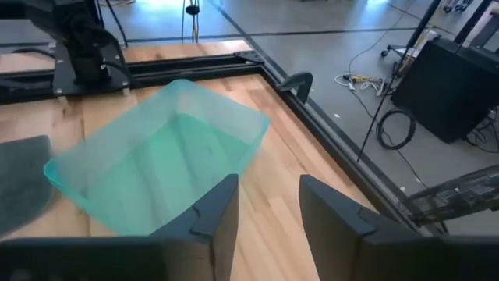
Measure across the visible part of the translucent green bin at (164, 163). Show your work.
Physical size ~ 26.6 cm
Opposite edges: (81, 208), (243, 105)
Size in pixels = sqrt((243 - 81)**2 + (208 - 105)**2) = 192 px
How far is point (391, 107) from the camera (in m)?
2.21
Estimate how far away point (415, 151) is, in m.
1.84
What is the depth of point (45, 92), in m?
0.45
